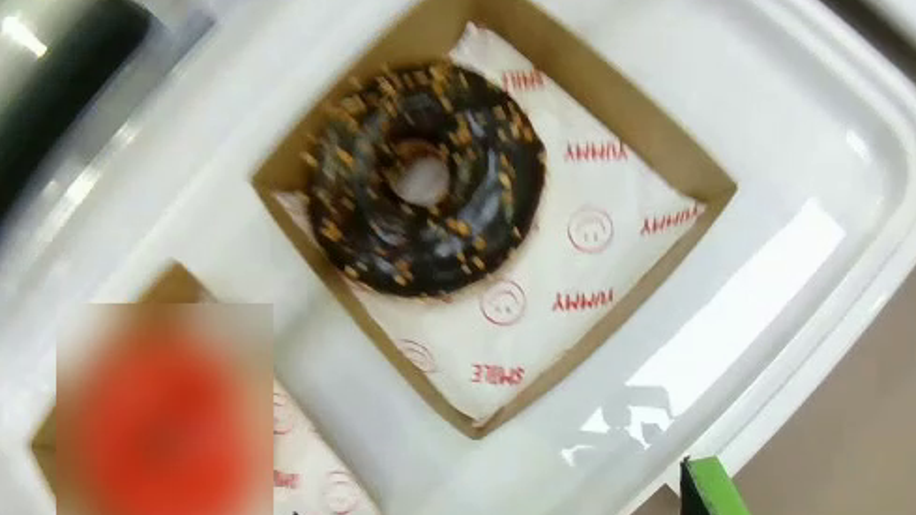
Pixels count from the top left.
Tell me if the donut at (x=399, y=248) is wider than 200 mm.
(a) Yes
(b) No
b
